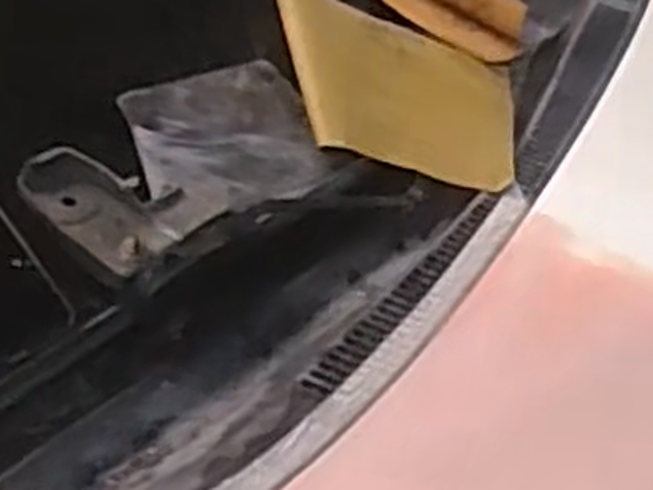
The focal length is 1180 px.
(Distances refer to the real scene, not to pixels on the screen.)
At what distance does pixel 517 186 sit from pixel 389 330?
0.168 metres

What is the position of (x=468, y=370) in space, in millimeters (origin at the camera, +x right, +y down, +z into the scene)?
(76, 67, 630)

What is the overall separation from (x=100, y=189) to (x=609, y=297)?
0.300 metres

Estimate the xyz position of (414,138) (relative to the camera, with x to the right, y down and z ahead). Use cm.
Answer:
(5.8, -7.0, 77.6)

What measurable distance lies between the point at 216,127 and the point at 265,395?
0.703 feet

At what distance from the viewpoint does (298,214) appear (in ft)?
2.343

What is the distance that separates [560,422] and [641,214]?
0.696 ft

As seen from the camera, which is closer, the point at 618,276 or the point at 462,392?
the point at 462,392

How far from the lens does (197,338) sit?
654 mm

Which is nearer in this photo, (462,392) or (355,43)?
(462,392)

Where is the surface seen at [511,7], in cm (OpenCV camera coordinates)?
(13.5, -17.4, 86.6)

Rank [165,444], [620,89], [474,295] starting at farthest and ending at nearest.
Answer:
[620,89], [474,295], [165,444]

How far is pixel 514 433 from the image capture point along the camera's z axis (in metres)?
0.592

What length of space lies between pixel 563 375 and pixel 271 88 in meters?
0.295

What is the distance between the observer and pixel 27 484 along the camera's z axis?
571mm

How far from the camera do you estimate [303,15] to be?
0.825 metres

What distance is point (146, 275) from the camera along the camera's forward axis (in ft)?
2.091

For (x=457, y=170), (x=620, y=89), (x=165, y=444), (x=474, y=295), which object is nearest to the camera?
(x=165, y=444)

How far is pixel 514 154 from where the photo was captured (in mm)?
795

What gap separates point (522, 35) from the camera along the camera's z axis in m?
0.877

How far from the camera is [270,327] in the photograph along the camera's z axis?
67.7 centimetres

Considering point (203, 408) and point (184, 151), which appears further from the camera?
point (184, 151)

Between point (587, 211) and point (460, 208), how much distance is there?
0.267 ft
